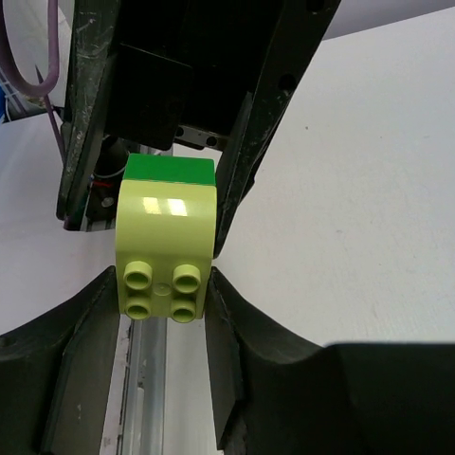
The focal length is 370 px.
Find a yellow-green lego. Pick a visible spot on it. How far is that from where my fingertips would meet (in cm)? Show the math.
Where the fingertips would meet: pixel (163, 274), depth ≈ 14.9 cm
Yellow-green lego: pixel (165, 217), depth ≈ 11.7 cm
Ahead = object depth − fingertip depth = 11.7 − 14.9 = -3.2 cm
Right of the fingertips ≈ 0.2 cm
Down from the fingertips ≈ -2.1 cm
Distance = √(ahead² + right² + down²) = √((-3.2)² + 0.2² + (-2.1)²) = 3.8 cm
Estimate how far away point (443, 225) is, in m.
0.394
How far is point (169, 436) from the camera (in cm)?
33.6
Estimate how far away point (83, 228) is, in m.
0.536
